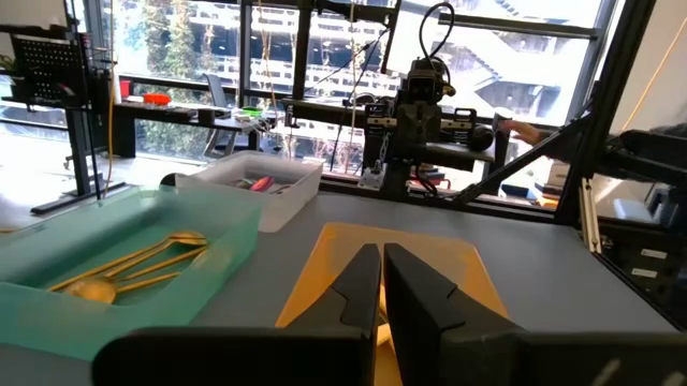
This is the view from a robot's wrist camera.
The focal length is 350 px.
> Compare the depth of the spot at column 235, row 17 and the spot at column 277, row 253; which is closer to the camera? Reply in plain English.
Of the two, the spot at column 235, row 17 and the spot at column 277, row 253, the one nearest the camera is the spot at column 277, row 253.
> Find the distance between the spot at column 277, row 253 and the spot at column 185, row 74. Answer in centimetres. Reply in plain English.
The distance of the spot at column 277, row 253 from the spot at column 185, row 74 is about 336.0 cm.
> which one closer to camera, the spot at column 520, row 20 or the spot at column 592, row 163? Reply in plain English.
Between the spot at column 520, row 20 and the spot at column 592, row 163, the one more in the foreground is the spot at column 592, row 163.
> The spot at column 254, row 169 or the spot at column 185, row 74: which one is farther away from the camera? Reply in plain English.
Measured from the camera, the farther of the spot at column 254, row 169 and the spot at column 185, row 74 is the spot at column 185, row 74.
> How far are the spot at column 426, row 339 and the spot at column 520, row 20 from each other, in centimetres? Reply in plain English.
The spot at column 520, row 20 lies at a distance from the spot at column 426, row 339 of about 348.2 cm.
> the depth at the spot at column 426, row 339, in centimetres? Reply in plain English.
The photo places the spot at column 426, row 339 at a depth of 6.6 cm.
> How far does the spot at column 235, row 17 sit from the spot at column 254, row 169, in centimetres? Reply in plain English.
Taking depth into account, the spot at column 254, row 169 and the spot at column 235, row 17 are 291.0 cm apart.
